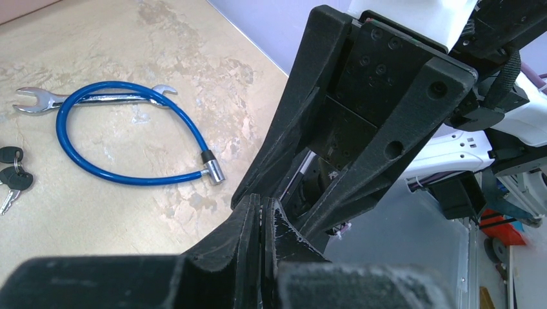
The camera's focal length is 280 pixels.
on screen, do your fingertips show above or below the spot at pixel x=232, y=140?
Below.
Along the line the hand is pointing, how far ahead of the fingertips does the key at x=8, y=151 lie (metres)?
0.15 m.
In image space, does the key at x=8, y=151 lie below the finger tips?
No.
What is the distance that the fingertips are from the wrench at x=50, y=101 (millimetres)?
419 mm.
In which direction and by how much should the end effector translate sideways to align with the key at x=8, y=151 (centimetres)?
Left: 33 cm.
